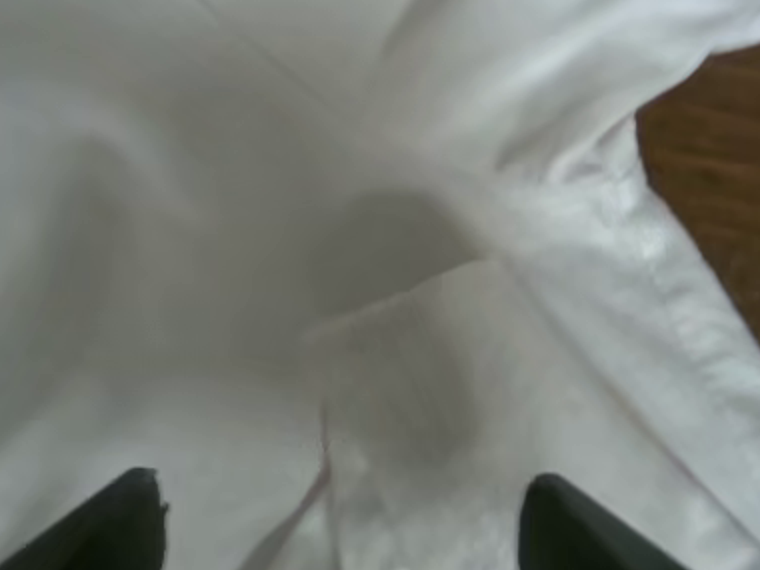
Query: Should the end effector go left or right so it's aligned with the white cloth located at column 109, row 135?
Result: Left
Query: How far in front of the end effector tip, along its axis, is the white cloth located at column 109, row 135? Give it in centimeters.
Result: 8.6 cm
